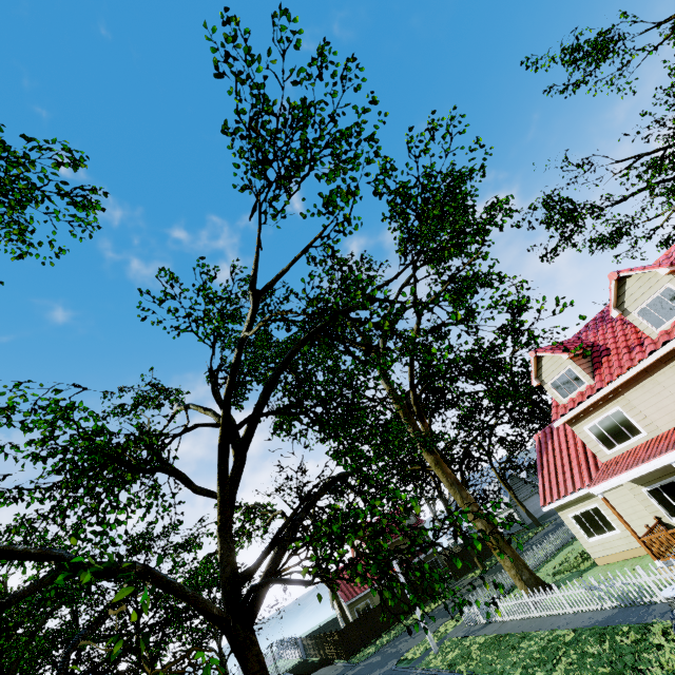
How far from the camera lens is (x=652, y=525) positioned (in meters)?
13.7

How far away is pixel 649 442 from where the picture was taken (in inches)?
533

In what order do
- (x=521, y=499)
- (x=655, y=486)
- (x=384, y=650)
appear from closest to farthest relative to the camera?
1. (x=655, y=486)
2. (x=384, y=650)
3. (x=521, y=499)

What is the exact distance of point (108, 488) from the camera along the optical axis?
677cm

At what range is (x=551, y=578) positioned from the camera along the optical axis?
1962 cm

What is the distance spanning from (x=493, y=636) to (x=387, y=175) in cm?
2174

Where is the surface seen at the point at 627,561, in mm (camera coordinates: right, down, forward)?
(13611, 10537, 15867)

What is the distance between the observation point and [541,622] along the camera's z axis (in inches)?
596

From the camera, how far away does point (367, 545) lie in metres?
4.11

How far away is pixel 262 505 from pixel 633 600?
14103 millimetres

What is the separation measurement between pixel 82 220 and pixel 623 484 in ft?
87.6

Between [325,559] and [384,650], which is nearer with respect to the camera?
[325,559]

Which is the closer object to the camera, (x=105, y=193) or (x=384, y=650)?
(x=105, y=193)

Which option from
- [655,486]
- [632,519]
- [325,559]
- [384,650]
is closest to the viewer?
[325,559]

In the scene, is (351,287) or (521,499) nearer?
(351,287)

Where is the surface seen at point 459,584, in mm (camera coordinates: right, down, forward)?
(12317, 25007, 34125)

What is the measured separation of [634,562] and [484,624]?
868cm

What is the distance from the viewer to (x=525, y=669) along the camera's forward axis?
12516 millimetres

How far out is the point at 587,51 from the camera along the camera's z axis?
2275cm

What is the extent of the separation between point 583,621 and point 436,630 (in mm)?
14513

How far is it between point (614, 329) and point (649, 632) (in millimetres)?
11434

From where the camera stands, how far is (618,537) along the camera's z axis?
16234 mm

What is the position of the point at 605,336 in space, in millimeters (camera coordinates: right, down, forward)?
(12862, -25, 16172)
